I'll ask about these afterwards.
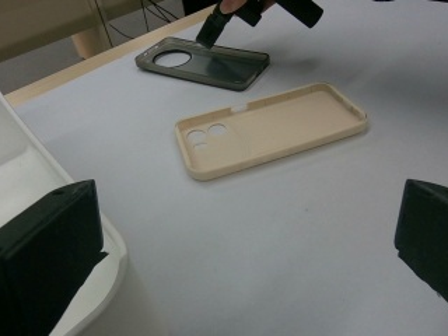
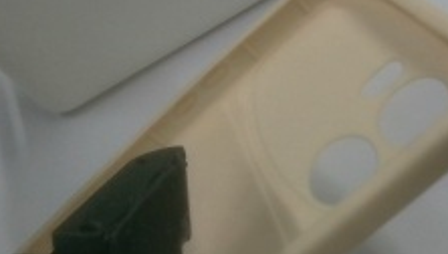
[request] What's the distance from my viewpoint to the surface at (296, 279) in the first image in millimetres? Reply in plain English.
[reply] The camera depth at the surface at (296, 279) in the first image is 187mm.
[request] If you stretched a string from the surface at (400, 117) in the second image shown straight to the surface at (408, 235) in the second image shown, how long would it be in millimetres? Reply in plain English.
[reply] The surface at (400, 117) in the second image shown and the surface at (408, 235) in the second image shown sit about 64mm from each other.
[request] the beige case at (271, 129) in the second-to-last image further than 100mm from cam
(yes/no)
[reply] yes
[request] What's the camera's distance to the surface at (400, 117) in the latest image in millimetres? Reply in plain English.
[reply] The surface at (400, 117) in the latest image lies at roughly 205mm from the camera.
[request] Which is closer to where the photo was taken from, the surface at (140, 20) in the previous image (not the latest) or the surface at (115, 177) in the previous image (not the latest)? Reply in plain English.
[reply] When the surface at (140, 20) in the previous image (not the latest) and the surface at (115, 177) in the previous image (not the latest) are compared by distance to the camera, the closer is the surface at (115, 177) in the previous image (not the latest).
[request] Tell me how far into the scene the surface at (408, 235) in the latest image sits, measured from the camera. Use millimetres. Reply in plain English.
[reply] Judging by eye, the surface at (408, 235) in the latest image is 165mm from the camera.
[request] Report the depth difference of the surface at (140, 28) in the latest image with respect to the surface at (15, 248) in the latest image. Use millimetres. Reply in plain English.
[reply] The range offset of the surface at (140, 28) in the latest image beyond the surface at (15, 248) in the latest image is 42mm.
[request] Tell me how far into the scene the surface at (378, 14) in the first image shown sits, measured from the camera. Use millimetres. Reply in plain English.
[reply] The surface at (378, 14) in the first image shown has a depth from the camera of 454mm.
